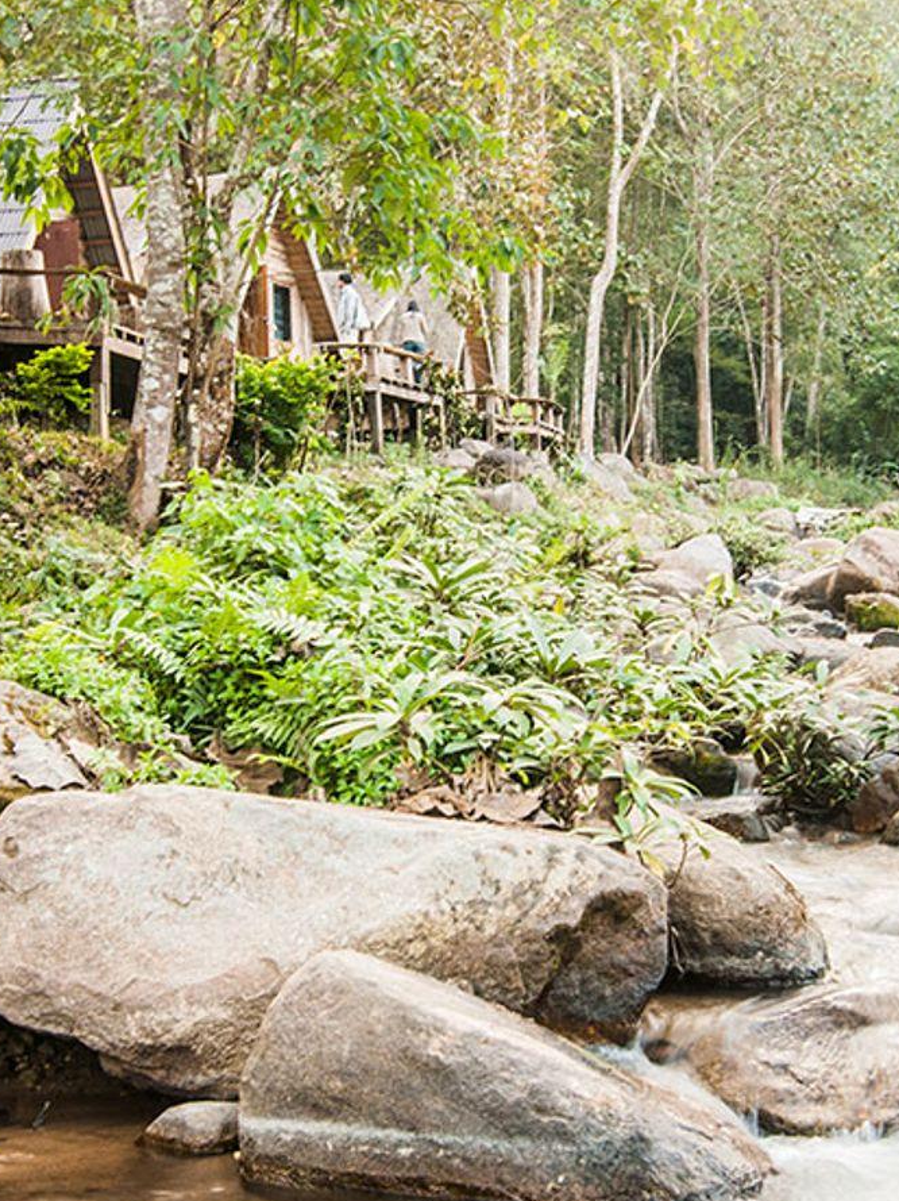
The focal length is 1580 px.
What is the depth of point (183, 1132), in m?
4.996
